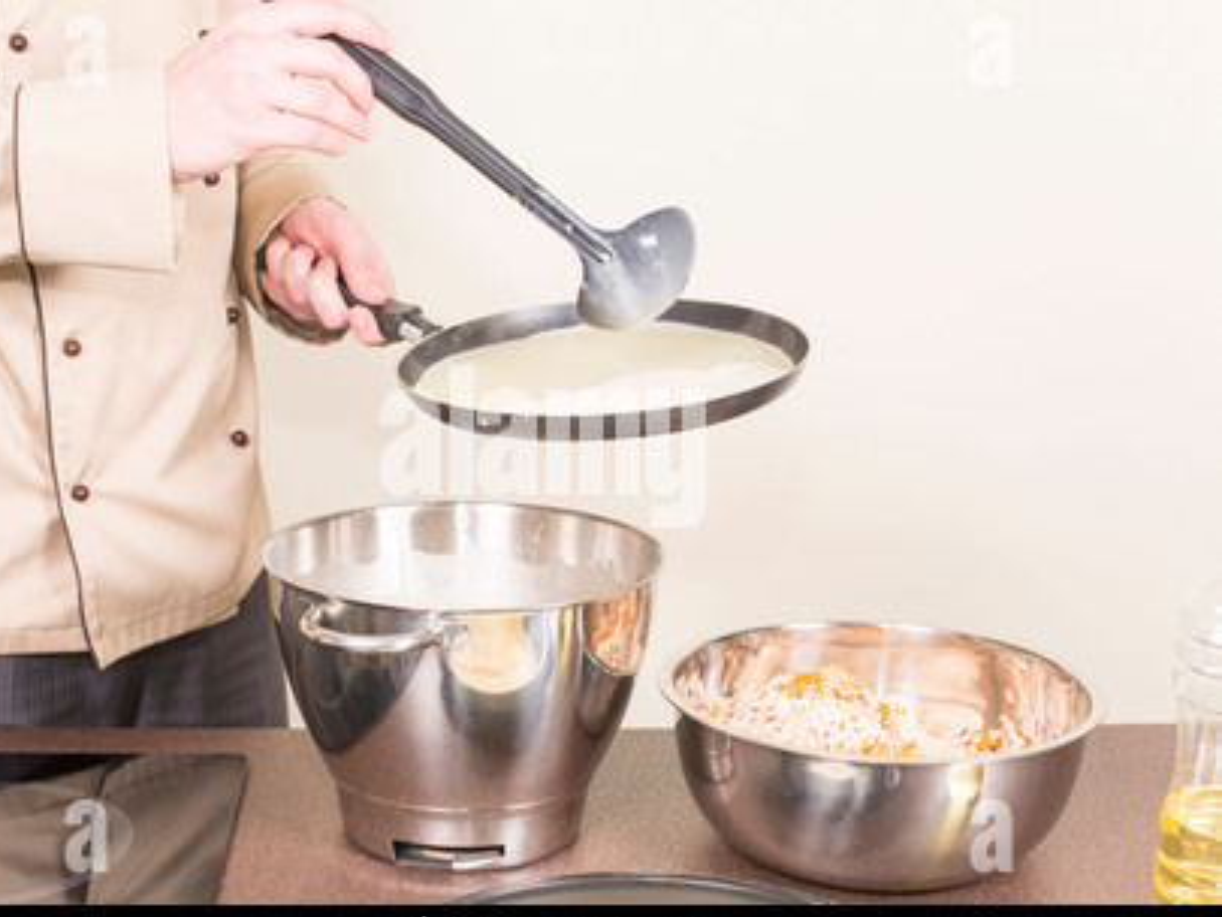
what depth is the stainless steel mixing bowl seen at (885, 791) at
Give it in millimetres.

Looks like 1288mm.

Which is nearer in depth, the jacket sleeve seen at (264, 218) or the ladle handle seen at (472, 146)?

The ladle handle.

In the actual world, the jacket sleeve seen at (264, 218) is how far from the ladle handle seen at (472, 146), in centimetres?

roughly 34.7cm

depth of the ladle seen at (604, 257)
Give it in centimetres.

152.0cm.

